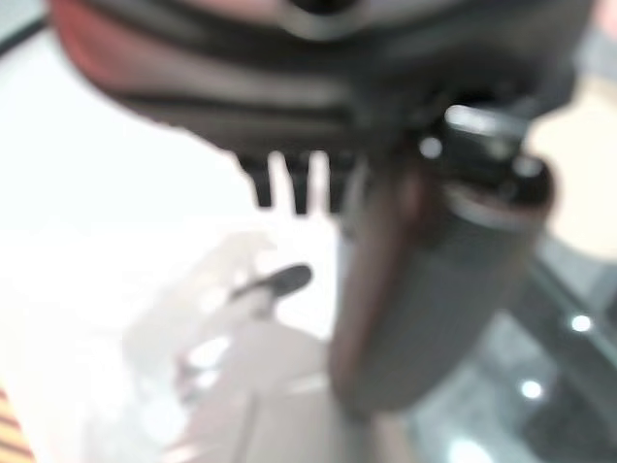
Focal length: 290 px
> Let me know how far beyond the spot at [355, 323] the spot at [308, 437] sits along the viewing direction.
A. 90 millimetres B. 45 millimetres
B
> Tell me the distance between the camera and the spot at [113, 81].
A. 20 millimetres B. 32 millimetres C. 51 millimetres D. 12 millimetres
C
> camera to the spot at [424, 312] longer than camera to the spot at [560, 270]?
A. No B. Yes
A
